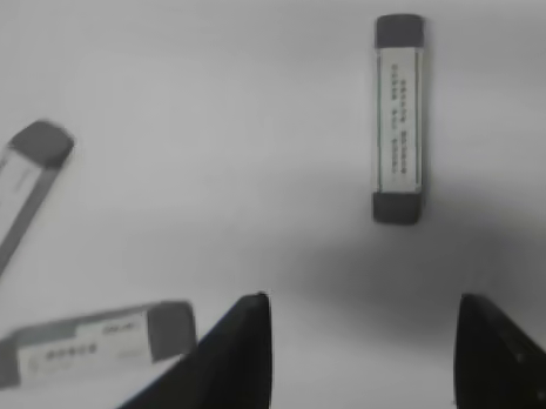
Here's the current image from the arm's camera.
The eraser at x=398, y=120, relative to the gripper: left side or right side? Answer: right
